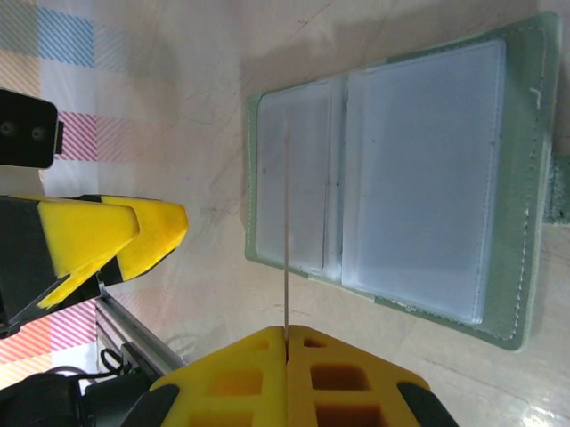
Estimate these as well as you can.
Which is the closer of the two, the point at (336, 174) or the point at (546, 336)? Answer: The point at (546, 336)
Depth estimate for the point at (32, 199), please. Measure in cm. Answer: 15.4cm
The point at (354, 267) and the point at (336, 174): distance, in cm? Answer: 4.4cm
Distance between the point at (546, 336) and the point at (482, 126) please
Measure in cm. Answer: 7.1cm
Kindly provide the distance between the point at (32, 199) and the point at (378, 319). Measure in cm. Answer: 16.5cm
